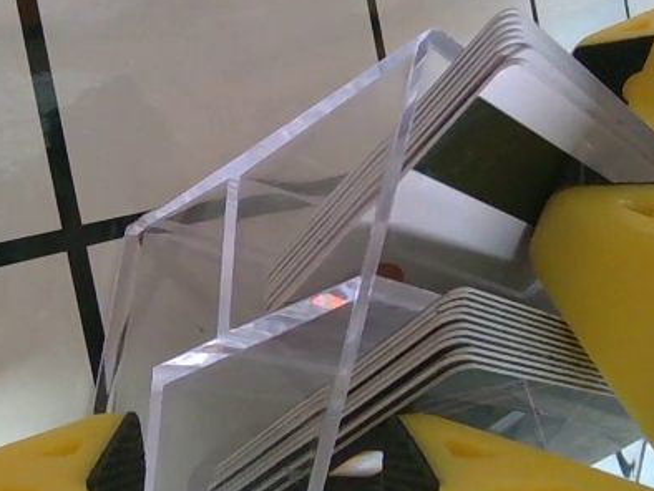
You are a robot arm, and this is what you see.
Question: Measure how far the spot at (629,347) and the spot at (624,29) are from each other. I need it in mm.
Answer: 86 mm

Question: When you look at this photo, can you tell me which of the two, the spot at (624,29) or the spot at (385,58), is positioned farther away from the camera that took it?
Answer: The spot at (385,58)

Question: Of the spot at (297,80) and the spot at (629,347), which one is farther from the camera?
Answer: The spot at (297,80)

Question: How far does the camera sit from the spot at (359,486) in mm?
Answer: 100 mm

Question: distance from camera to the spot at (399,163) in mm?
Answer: 92 mm

